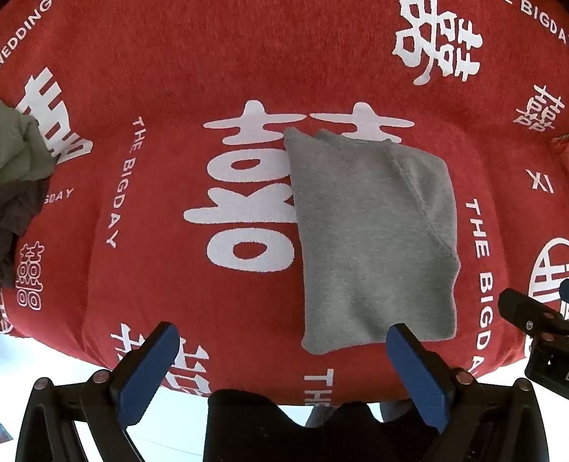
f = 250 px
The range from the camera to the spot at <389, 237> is 27.3cm.
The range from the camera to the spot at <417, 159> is 30.7cm.
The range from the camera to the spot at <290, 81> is 37.7cm.
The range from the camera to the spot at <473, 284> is 29.8cm.
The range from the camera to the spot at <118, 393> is 5.6cm.
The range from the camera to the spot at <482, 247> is 31.4cm.
